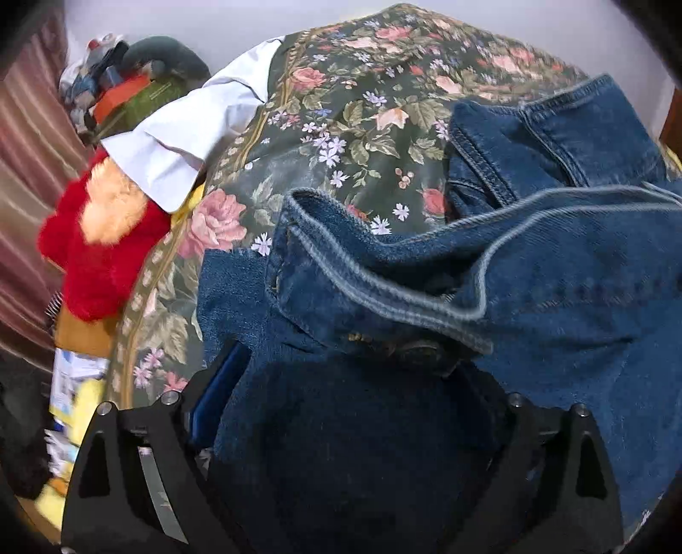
viewer distance to the bedspread near 384,141: 17.4 centimetres
depth to the surface at 336,113: 23.6 centimetres
estimated 3D distance, the white cloth near 192,132 to the surface at 200,191: 11.3 centimetres
the surface at 201,359 camera depth: 11.5 centimetres
